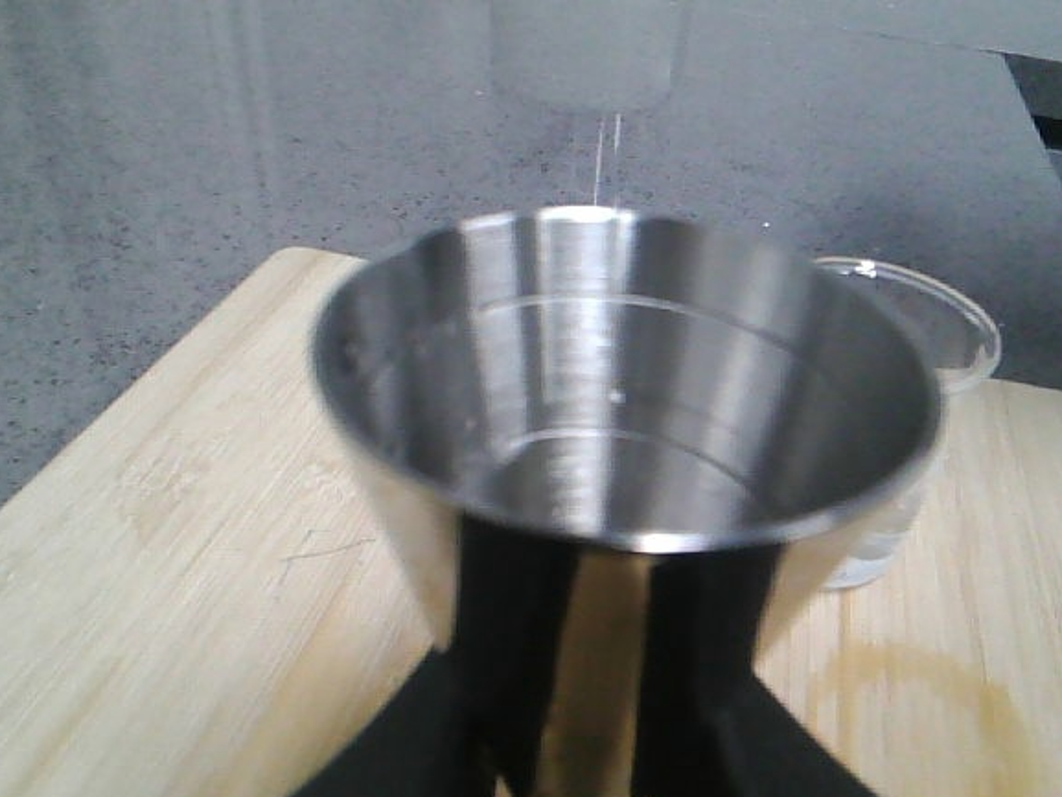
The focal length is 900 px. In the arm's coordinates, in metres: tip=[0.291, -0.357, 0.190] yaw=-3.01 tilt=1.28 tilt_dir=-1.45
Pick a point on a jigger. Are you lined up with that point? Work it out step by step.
Jigger: at (624, 424)
Going straight down, the gripper lands at: (579, 663)
Error right in the picture ≈ 0.002 m
Error up in the picture ≈ -0.001 m
Picture right, in the arm's axes = (cos(yaw), sin(yaw)) = (cos(-3.01), sin(-3.01)) = (-0.991, -0.131)
Picture up, in the arm's axes = (-sin(yaw), cos(yaw)) = (0.131, -0.991)
Move = error right × picture right + error up × picture up = 0.002 × (-0.991, -0.131) + (-0.001) × (0.131, -0.991) = (-0.002, 0.001) m
Goal = tip + move = (0.291, -0.357) + (-0.002, 0.001) = (0.289, -0.356) m
Length of the move = √((-0.002)² + 0.001²) = 0.002 m
Lined up (within 0.02 m)? 0.002 < 0.02, so yes
